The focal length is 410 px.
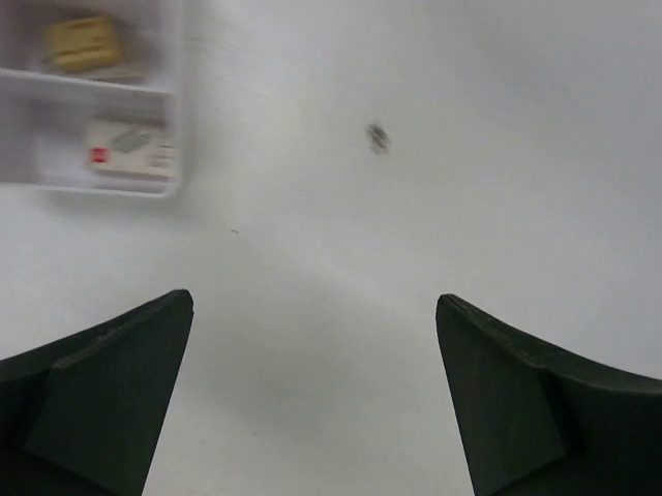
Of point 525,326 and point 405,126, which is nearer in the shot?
point 405,126

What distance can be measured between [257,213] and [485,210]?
0.18 meters

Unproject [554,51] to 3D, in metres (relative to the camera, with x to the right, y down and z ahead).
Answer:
(0.175, -0.156, 0.307)

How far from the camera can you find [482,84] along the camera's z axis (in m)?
0.30

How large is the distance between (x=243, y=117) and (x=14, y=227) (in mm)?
158

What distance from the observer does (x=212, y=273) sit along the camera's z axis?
0.28 meters

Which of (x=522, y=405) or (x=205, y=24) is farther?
(x=205, y=24)

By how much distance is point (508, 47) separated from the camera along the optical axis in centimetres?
29.7

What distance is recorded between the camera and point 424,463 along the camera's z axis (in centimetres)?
35.9

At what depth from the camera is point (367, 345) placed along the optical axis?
322 mm

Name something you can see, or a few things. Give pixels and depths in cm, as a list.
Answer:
- yellow block (80, 41): 21.4 cm
- white divided organizer (176, 98): 25.1 cm

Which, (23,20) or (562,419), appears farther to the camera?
(23,20)

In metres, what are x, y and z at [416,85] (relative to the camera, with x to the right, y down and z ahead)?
(0.064, -0.121, 0.288)

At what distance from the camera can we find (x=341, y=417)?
32.9cm

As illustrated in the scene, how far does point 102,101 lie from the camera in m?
0.23

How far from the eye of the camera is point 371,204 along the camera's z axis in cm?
29.8

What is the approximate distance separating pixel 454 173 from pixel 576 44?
139mm

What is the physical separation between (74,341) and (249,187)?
193 millimetres
